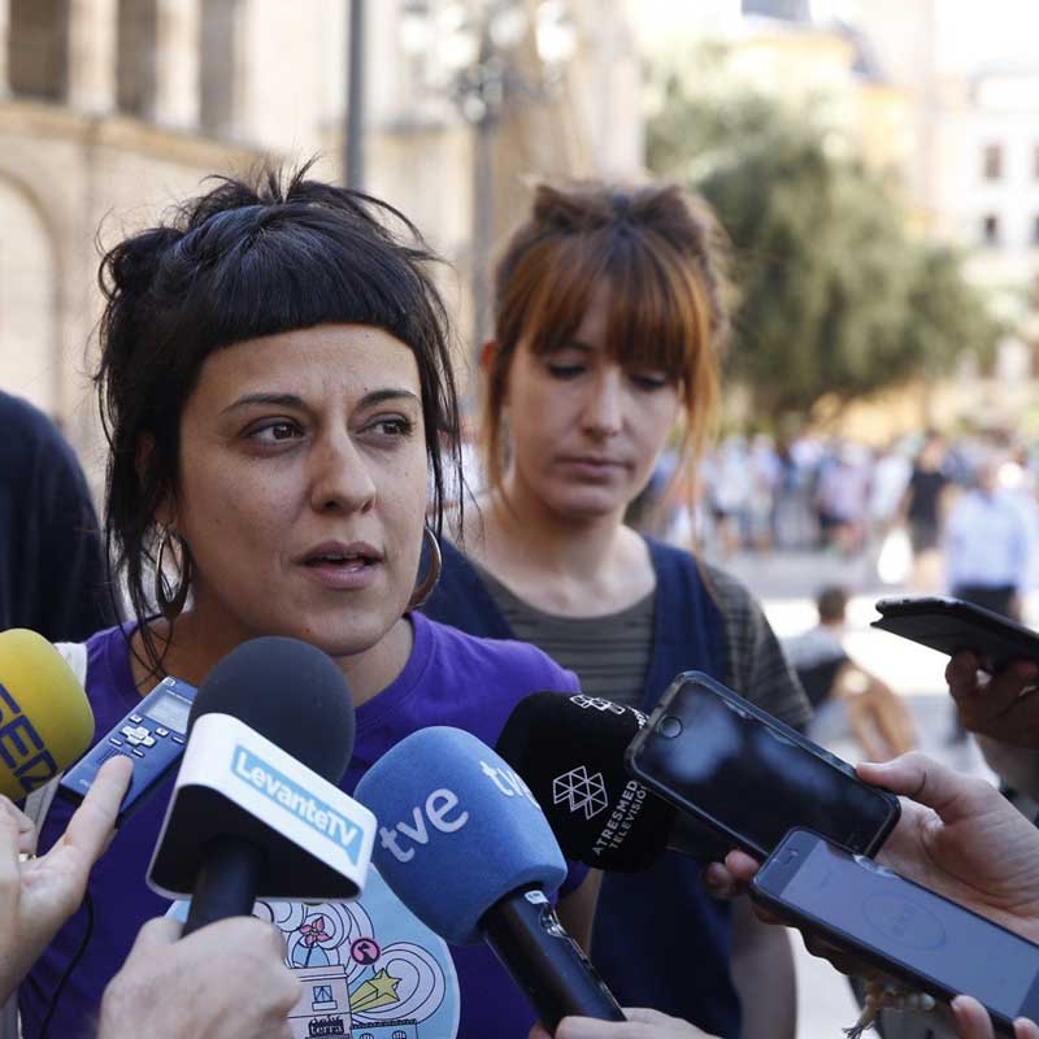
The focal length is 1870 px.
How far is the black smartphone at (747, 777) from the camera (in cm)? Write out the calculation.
Edges: (651, 714), (876, 856)
Physical span across the view ≈ 28.9 cm
Apparent span = √((876 − 651)² + (856 − 714)²) = 266 px
Distance from the camera = focal length × physical span / apparent span = 1870 × 28.9 / 266 = 203.2 cm
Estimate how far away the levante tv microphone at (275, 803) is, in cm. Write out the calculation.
Edges: (249, 641), (249, 916)
Physical span across the view ≈ 23.3 cm
Apparent span = 916 − 641 = 275 px
Distance from the camera = focal length × physical span / apparent span = 1870 × 23.3 / 275 = 158.4 cm
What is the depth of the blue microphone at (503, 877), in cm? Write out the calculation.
Edges: (415, 731), (607, 1020)
Physical span across the view ≈ 36.1 cm
Apparent span = √((607 − 415)² + (1020 − 731)²) = 347 px
Distance from the camera = focal length × physical span / apparent span = 1870 × 36.1 / 347 = 194.5 cm
